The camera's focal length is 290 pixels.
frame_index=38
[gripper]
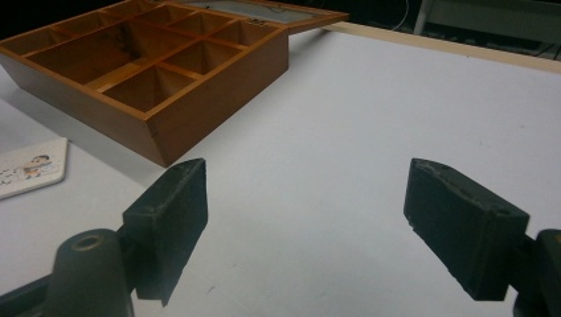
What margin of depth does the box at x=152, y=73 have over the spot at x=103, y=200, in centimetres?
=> 4.7cm
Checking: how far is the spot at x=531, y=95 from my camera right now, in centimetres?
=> 28.8cm
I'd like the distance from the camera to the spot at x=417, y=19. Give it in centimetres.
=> 137.7cm
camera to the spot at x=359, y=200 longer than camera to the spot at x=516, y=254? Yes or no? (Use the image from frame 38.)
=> Yes
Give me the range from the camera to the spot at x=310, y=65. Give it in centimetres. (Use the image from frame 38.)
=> 35.1cm
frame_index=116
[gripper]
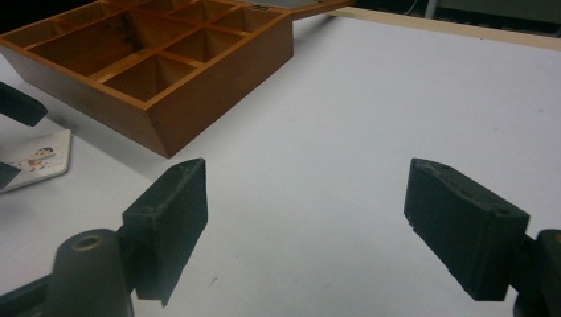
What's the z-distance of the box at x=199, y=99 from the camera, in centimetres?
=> 23.6cm
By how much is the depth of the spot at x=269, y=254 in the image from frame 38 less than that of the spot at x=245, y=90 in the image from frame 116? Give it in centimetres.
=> 10.2cm
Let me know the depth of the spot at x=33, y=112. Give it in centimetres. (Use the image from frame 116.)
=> 24.9cm
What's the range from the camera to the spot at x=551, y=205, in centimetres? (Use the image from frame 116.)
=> 18.1cm
